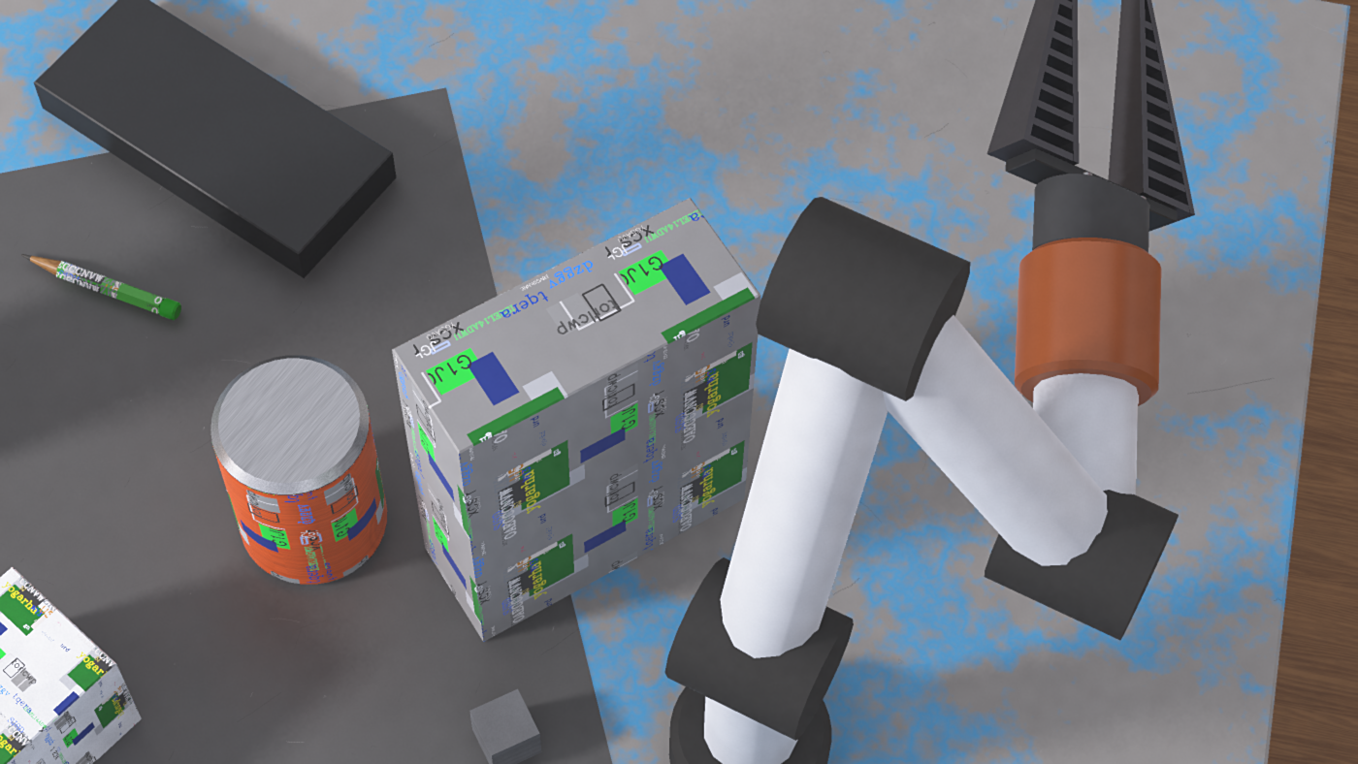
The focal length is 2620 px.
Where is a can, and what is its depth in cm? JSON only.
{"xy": [301, 468], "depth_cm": 121.2}
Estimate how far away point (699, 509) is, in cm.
130.8
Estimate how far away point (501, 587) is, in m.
1.248
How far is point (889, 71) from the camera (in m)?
1.459
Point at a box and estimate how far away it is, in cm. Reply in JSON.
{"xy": [217, 132], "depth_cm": 140.2}
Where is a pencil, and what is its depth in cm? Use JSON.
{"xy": [110, 287], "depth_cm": 137.4}
